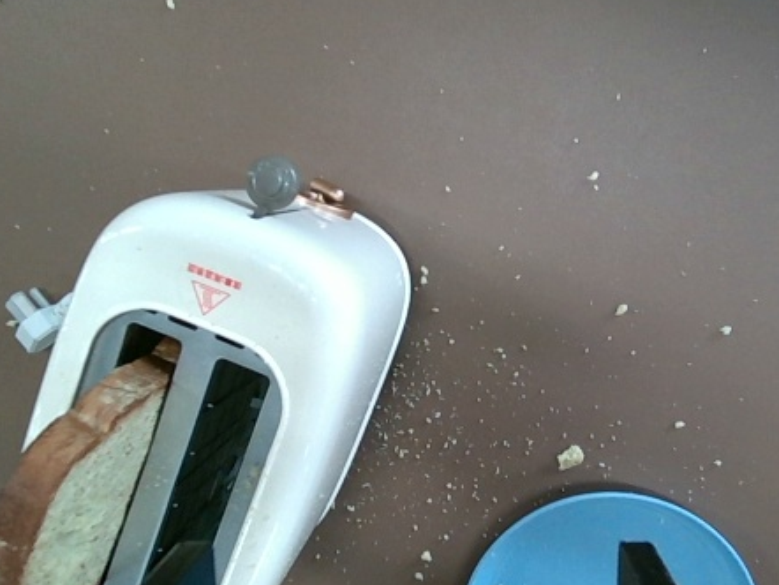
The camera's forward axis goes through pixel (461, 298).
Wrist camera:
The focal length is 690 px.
How would the fingertips need to move, in centimeters along the camera axes x right, y down, z forward, to reach the slice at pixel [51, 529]? Give x, y, z. (-13.8, 2.1, 8.0)
